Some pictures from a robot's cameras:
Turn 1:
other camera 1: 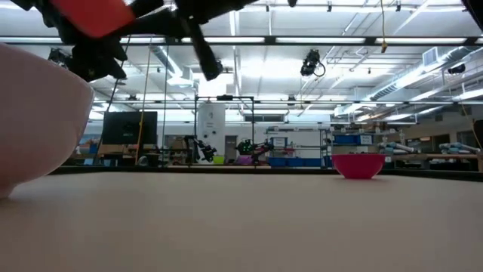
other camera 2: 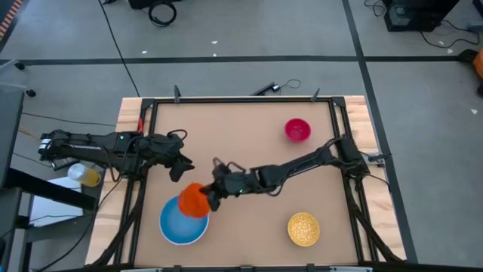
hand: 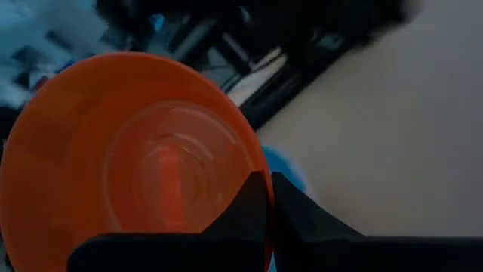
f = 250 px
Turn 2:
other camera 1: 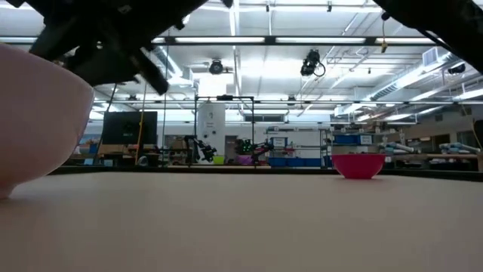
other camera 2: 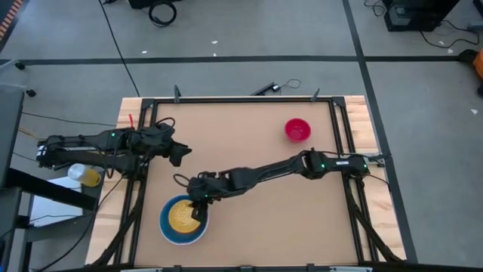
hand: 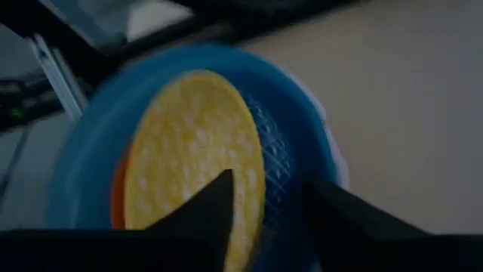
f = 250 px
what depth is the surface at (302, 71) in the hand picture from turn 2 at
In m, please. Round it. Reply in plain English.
The range from the camera to the surface at (302, 71) in the hand picture from turn 2 is 0.28 meters.
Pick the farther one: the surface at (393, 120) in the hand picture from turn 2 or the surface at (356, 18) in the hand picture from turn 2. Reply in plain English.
Out of the surface at (393, 120) in the hand picture from turn 2 and the surface at (356, 18) in the hand picture from turn 2, the one further from the camera is the surface at (356, 18) in the hand picture from turn 2.
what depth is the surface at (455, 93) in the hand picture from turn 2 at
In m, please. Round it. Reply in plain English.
The z-distance from the camera to the surface at (455, 93) in the hand picture from turn 2 is 0.21 meters.
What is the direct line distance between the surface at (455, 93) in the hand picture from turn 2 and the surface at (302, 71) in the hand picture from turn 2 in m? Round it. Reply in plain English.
The Euclidean distance from the surface at (455, 93) in the hand picture from turn 2 to the surface at (302, 71) in the hand picture from turn 2 measures 0.14 meters.
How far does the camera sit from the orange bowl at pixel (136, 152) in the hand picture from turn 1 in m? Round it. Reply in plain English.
The range from the camera to the orange bowl at pixel (136, 152) in the hand picture from turn 1 is 0.15 meters.
